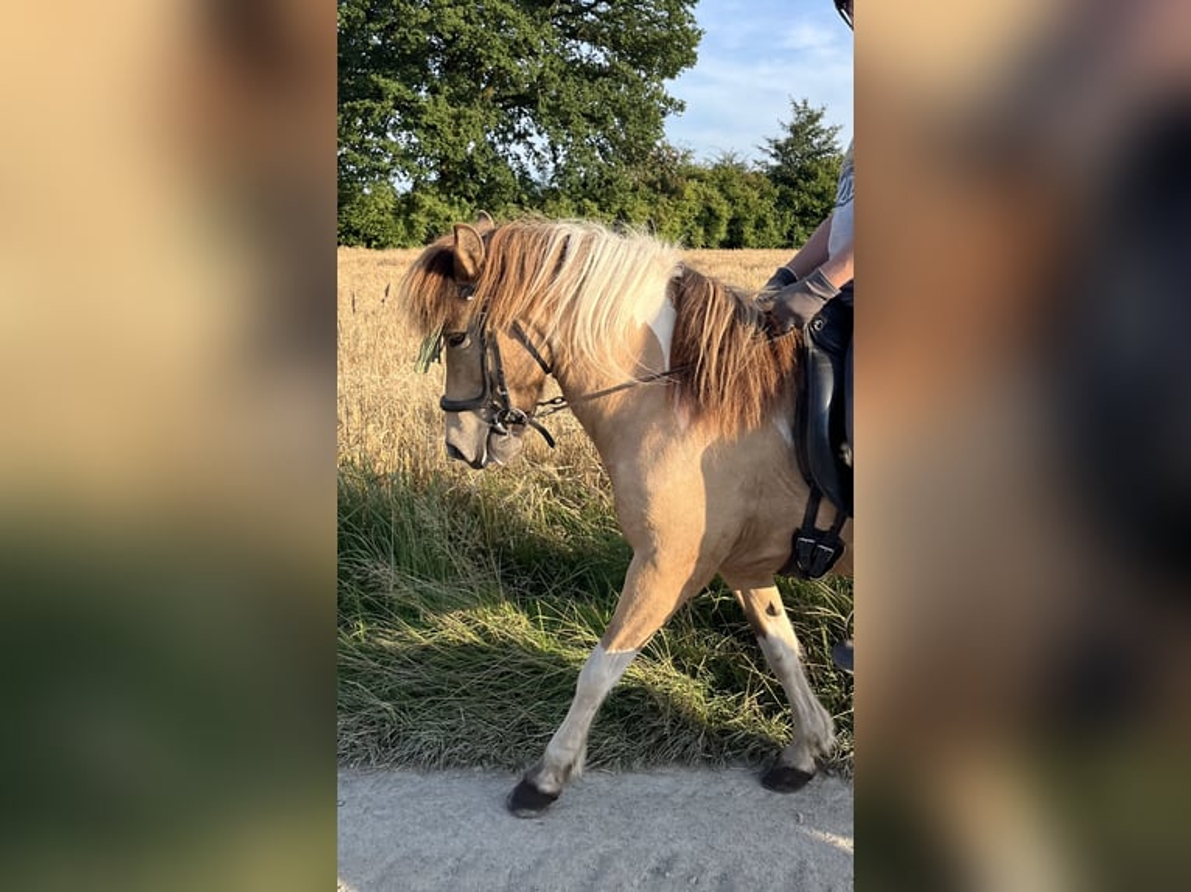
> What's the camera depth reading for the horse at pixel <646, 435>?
2.97 m.
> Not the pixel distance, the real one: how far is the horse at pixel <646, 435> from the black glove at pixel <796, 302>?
0.50 m.
